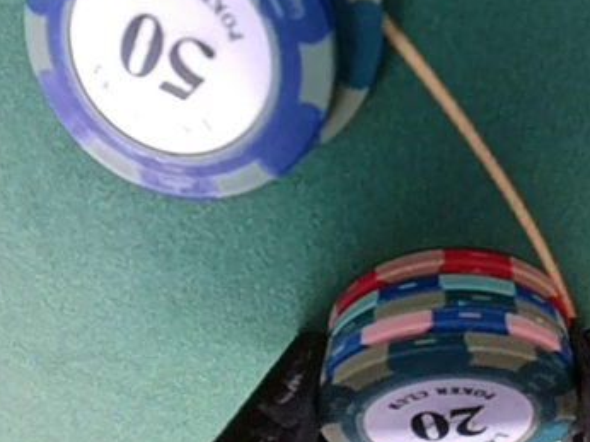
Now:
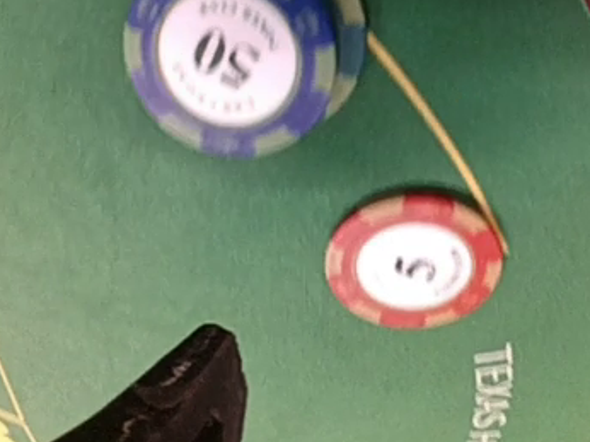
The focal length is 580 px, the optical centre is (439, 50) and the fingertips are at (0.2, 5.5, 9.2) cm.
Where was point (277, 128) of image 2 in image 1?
[246, 163]
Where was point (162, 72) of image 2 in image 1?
[79, 76]
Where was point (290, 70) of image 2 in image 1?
[263, 76]
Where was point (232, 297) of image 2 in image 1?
[209, 367]
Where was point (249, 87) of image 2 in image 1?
[203, 101]
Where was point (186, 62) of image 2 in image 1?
[110, 61]
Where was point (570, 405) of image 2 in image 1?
out of view
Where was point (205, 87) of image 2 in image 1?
[140, 100]
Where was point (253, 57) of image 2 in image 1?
[205, 54]
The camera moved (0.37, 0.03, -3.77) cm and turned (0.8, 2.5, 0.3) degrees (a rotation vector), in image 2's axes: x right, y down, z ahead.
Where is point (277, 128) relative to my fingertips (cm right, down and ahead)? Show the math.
Match in image 1: (246, 163)
Lens distortion: small
Corrected for the turn = (246, 163) rotated by (-0.8, -2.5, -0.3) degrees = (217, 174)
Disparity in x = 217 - 277 = -60 px
Pixels from centre = 217 - 439 = -222 px
Depth = (focal length * move right - pixels from centre * move ahead) / disparity = (580 * 0.37 - (-222) * (-3.77)) / (-60) = (214.6 - 836.94) / (-60) = -622.34 / (-60) = 10.4 cm
Right of the camera = (x - centre x) * depth / focal length = (277 - 439) * 10.4 / 580 = -2.9 cm
Down from the camera = (y - centre y) * depth / focal length = (128 - 50) * 10.4 / 580 = 1.4 cm
From the fingertips = (right, down, depth) - fingertips = (-2.9, 1.4, 10.4) - (0.2, 5.5, 9.2) = (-3.1, -4.1, 1.2) cm
Would the fingertips close on that exact spot? no
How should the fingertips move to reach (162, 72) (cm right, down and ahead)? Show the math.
Match in image 1: (79, 76)
Lens distortion: too large to triangulate
Depth: about 9.7 cm
Right of the camera: about -5.0 cm
Down from the camera: about 0.4 cm
From the fingertips = (right, down, depth) - fingertips = (-5.0, 0.4, 9.7) - (0.2, 5.5, 9.2) = (-5.2, -5.1, 0.5) cm
Would the fingertips close on that exact spot? no
